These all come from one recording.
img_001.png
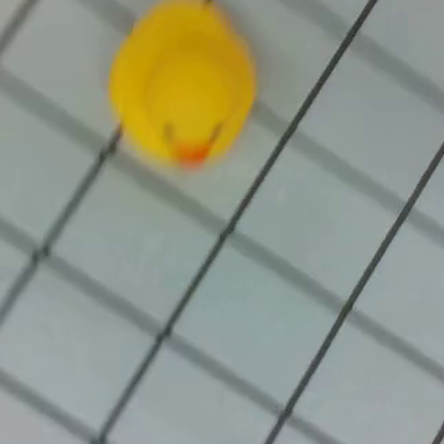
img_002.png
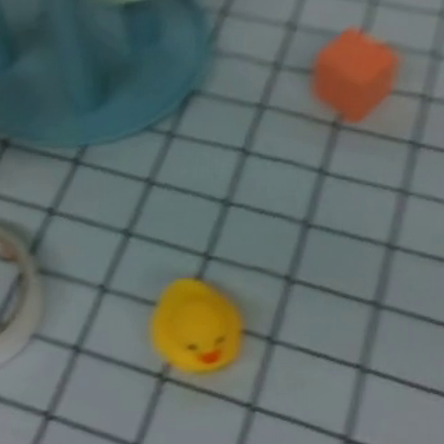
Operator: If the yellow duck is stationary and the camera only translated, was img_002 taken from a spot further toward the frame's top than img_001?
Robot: Yes
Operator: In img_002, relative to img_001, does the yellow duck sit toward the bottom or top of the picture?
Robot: Bottom
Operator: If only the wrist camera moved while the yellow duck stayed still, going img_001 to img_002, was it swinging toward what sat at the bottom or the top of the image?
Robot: The top
